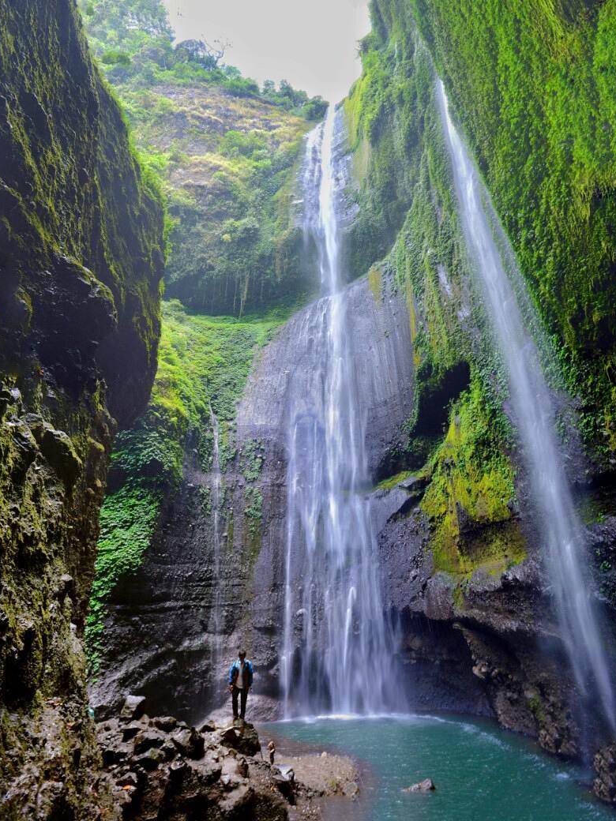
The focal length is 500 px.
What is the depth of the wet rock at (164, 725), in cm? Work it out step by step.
Opposite edges: (152, 724), (177, 724)
Real span ≈ 32.4 cm
Apparent span = 177 − 152 = 25 px
Distance = focal length × real span / apparent span = 500 × 32.4 / 25 = 648.0 cm
